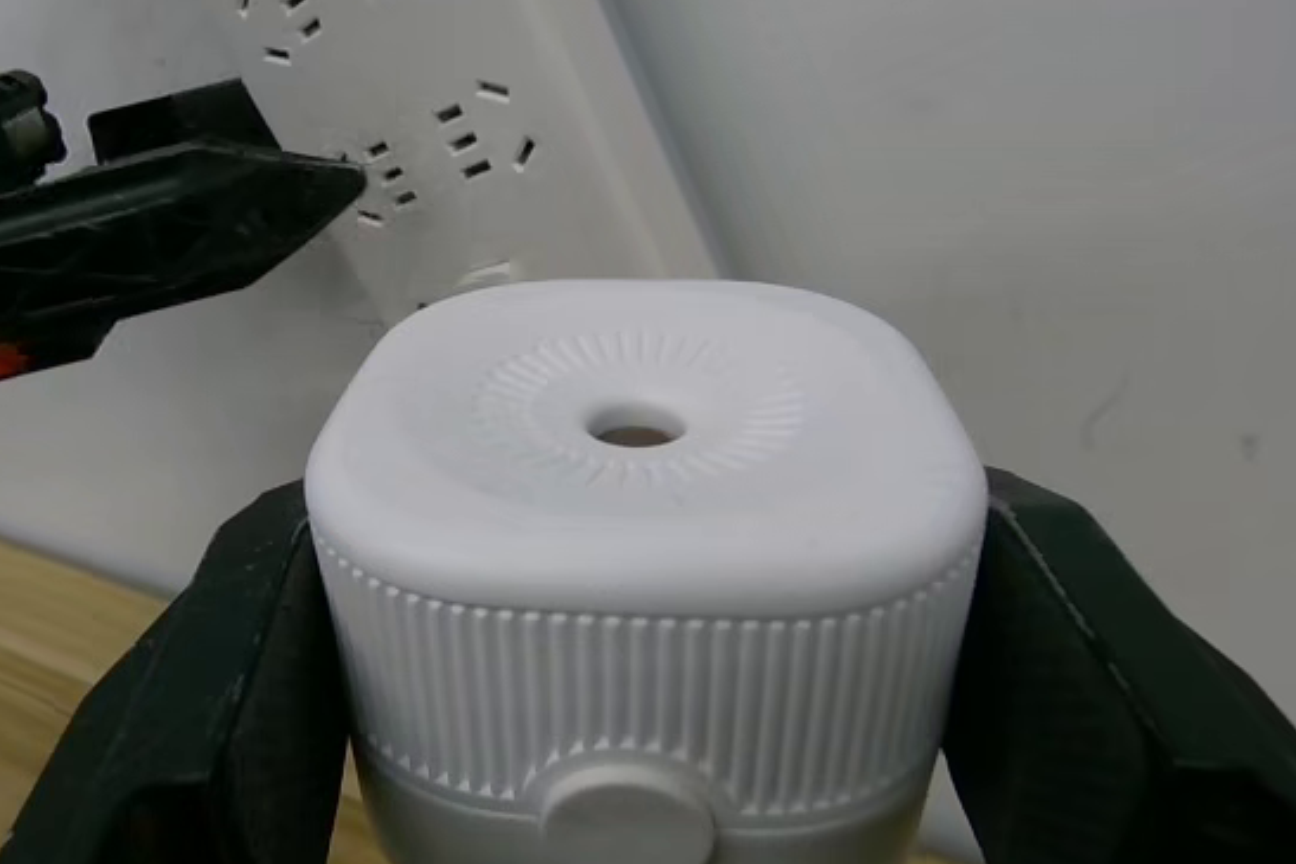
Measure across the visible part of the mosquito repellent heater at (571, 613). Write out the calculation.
True span ~ 4.9 cm
Edges: (329, 609), (964, 622)
Span in pixels = sqrt((964 - 329)**2 + (622 - 609)**2) = 635 px
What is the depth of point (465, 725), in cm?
6.8
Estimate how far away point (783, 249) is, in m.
0.235
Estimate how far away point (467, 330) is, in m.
0.102
